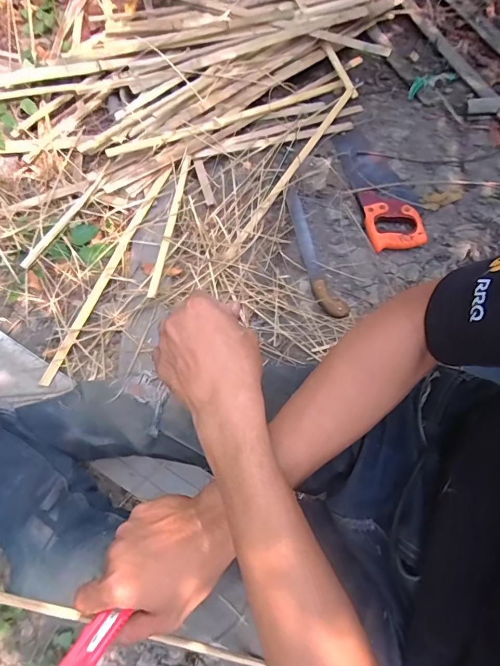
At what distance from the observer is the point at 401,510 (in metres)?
0.411

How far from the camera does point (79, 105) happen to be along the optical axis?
38.73 inches

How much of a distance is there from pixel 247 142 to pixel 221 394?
0.795 m

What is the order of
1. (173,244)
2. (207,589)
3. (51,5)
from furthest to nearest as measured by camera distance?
(51,5) > (173,244) > (207,589)

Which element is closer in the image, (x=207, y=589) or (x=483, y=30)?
(x=207, y=589)

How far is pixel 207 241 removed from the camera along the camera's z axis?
0.880m

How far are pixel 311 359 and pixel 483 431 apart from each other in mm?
460

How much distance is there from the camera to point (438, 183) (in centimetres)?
89.9

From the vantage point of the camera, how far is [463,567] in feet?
1.178

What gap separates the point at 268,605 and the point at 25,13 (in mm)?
1414

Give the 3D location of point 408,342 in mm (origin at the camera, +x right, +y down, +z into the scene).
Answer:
(137, 8, 349)

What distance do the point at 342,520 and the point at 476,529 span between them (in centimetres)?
14.6

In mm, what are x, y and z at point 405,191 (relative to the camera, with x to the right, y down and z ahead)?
(341, -310, 886)

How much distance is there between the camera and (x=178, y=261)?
2.848 feet

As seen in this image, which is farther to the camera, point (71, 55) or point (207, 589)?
point (71, 55)

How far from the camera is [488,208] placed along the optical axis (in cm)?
87.6

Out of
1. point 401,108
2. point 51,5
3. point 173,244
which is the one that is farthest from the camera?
point 51,5

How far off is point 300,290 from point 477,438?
0.531 metres

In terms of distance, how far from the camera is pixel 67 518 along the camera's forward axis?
497 mm

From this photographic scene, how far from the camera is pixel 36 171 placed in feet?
3.107

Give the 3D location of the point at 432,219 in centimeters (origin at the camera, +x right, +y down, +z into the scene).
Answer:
(39.5, -24.6, 87.7)

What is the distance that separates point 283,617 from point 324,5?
123.1cm
